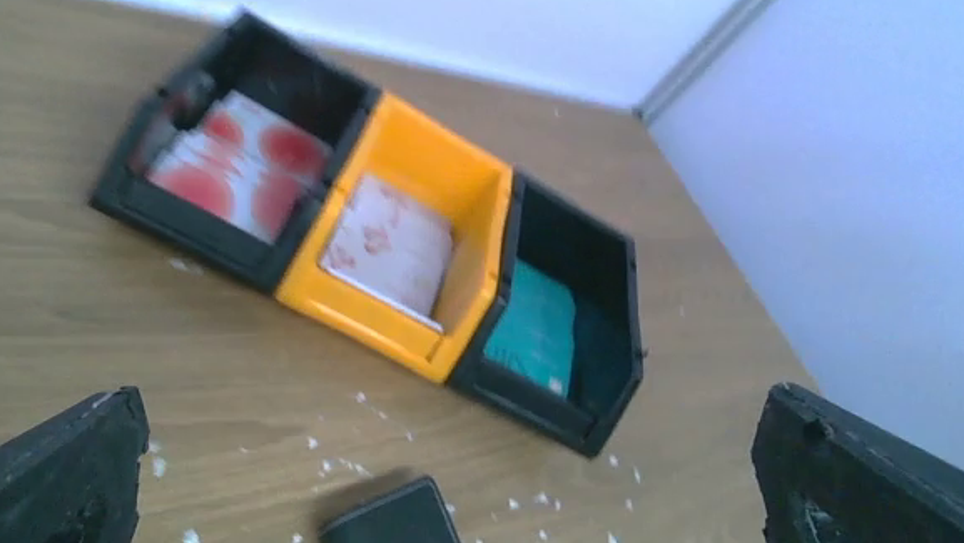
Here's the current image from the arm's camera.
By how much, and which way, is the card holder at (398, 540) off to the side of the gripper?
Answer: Left 2.4 cm
Per the end effector's camera, does it need to go up or down to point at the card holder?
Answer: Down
Tool tip moves 13 cm along its heading. Still short of the card holder afterwards?
Answer: Yep
